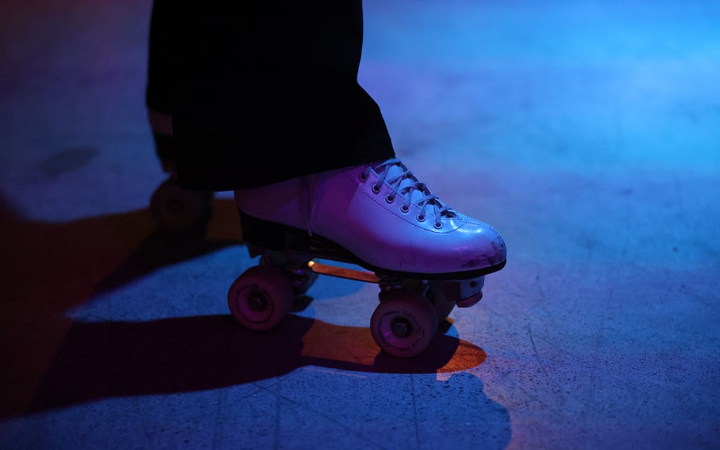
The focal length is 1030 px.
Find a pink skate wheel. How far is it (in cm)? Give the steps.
Location: (403, 323)
Endpoints: (385, 351), (422, 296)
Apparent size = sqrt((422 - 385)^2 + (351 - 296)^2) = 66 px
Real size ≈ 6.3 cm
Depth = focal length * real size / apparent size = 1030 * 6.3 / 66 = 98.3 cm
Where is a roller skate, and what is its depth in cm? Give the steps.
Location: (372, 249)
Endpoints: (245, 239), (504, 265)
Apparent size = sqrt((504 - 245)^2 + (265 - 239)^2) = 260 px
Real size ≈ 24.8 cm
Depth = focal length * real size / apparent size = 1030 * 24.8 / 260 = 98.2 cm
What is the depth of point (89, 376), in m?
0.958
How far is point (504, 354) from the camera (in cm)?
98.4
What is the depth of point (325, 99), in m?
0.955
